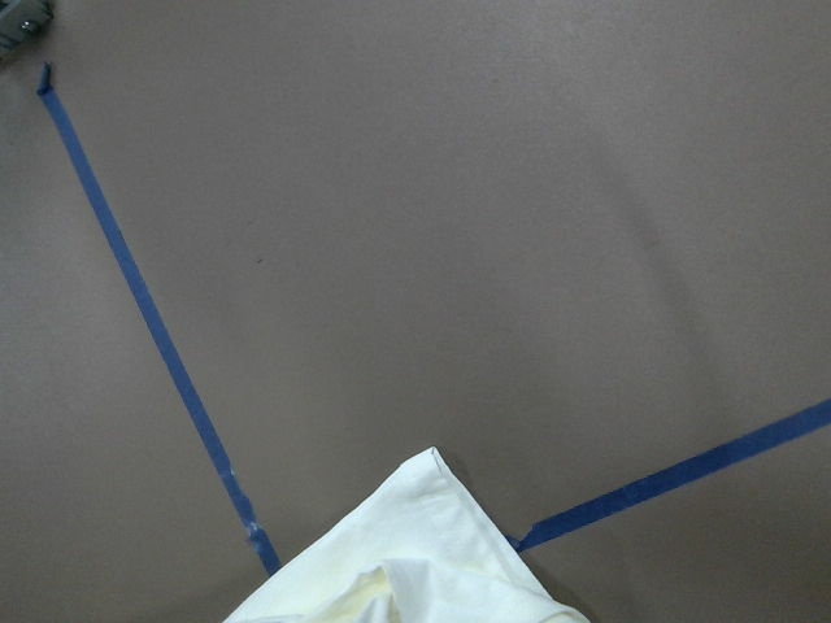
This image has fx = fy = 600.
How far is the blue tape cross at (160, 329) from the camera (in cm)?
34.3
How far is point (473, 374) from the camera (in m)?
0.291
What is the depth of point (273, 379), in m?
0.319
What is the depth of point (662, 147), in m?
0.269
